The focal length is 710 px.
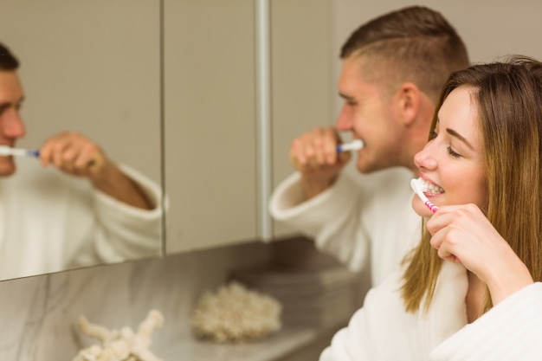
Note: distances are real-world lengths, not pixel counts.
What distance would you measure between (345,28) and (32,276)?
0.82 m

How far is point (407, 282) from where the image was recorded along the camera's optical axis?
121 cm

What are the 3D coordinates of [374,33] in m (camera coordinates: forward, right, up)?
(1.34, 0.20, 0.28)

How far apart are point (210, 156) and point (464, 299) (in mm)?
681

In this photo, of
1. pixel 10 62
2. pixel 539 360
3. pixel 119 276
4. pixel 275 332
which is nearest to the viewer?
pixel 539 360

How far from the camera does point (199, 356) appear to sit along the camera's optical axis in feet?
5.30

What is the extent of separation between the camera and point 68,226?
126 cm

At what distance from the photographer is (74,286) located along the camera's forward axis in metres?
1.38

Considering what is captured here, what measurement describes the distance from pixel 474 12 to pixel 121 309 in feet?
3.08

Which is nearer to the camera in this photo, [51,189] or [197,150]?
[51,189]

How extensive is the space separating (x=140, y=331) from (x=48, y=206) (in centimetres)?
31

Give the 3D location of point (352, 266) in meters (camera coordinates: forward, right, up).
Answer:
(1.58, 0.18, -0.19)

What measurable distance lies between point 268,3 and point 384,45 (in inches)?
17.9

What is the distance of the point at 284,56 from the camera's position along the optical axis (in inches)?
66.6

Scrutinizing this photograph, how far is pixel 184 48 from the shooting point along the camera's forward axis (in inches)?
58.2

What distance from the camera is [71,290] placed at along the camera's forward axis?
137cm

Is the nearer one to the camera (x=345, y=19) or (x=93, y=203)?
(x=93, y=203)

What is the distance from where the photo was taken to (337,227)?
1.57 m

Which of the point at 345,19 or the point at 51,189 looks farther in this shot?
the point at 345,19

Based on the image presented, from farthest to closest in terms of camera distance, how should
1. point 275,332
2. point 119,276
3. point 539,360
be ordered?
point 275,332 > point 119,276 > point 539,360

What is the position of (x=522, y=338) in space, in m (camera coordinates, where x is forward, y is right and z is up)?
(0.90, 0.32, -0.20)

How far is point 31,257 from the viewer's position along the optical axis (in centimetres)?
117

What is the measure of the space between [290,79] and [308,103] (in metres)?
0.08
